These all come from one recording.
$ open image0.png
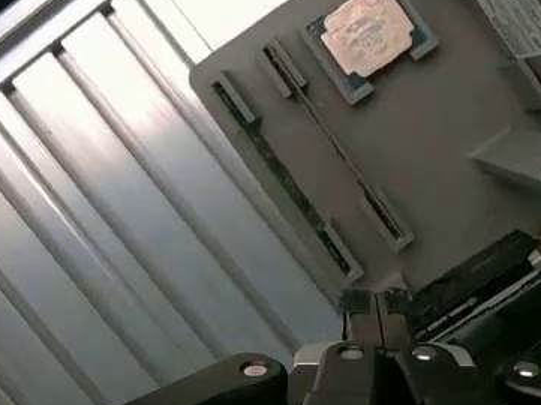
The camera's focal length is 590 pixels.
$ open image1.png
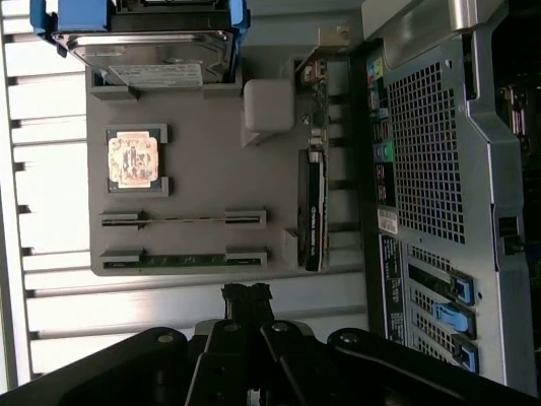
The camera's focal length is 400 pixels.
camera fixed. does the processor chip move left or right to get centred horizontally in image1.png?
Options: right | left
right
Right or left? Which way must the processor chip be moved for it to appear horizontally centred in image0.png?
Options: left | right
left
